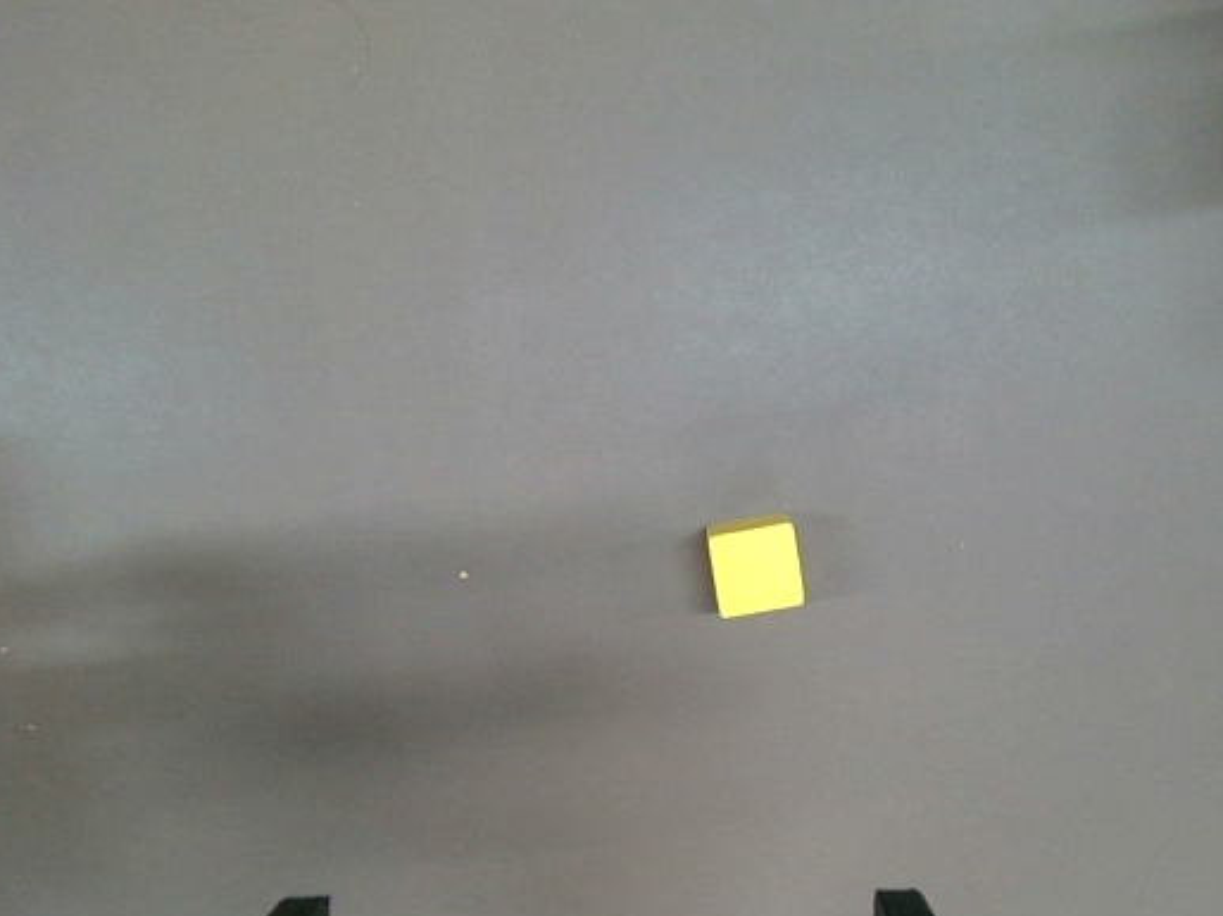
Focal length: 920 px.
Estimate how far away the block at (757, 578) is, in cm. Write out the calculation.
Real size ≈ 5.4 cm
Opposite edges: (747, 520), (763, 612)
Apparent size = √((763 - 747)² + (612 - 520)²) = 93 px
Depth = focal length · real size / apparent size = 920 · 5.4 / 93 = 53.4 cm
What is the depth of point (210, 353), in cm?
56.3
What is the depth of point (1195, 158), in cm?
52.2
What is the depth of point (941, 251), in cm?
53.7
